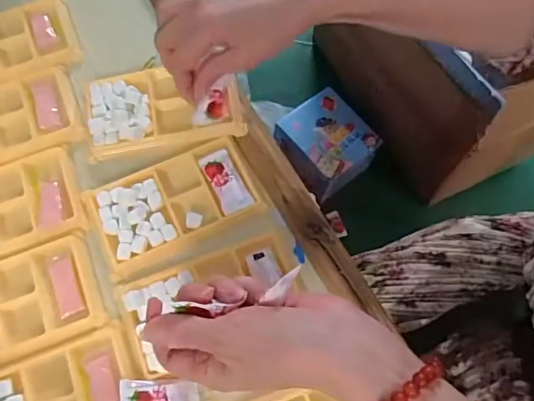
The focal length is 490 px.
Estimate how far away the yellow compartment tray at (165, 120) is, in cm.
42.6
